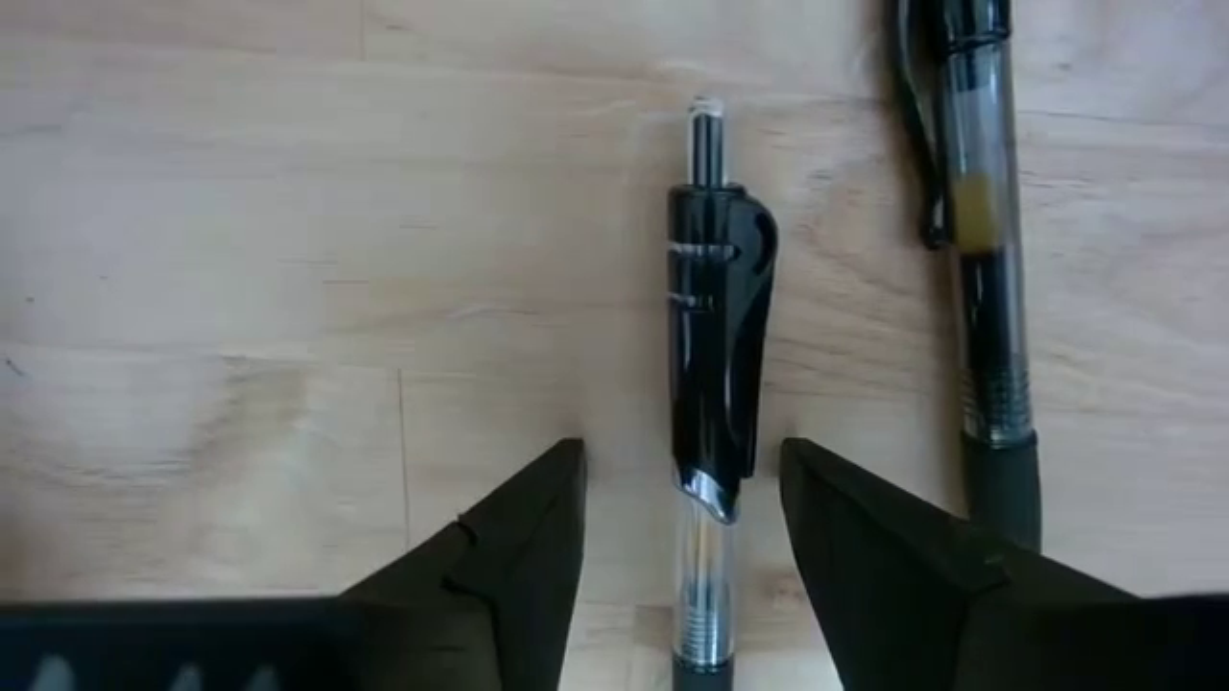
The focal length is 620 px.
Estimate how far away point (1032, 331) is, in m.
0.10
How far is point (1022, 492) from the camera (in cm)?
10.1
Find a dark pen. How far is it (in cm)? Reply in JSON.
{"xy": [722, 227], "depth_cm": 8.3}
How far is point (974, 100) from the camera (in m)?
0.08
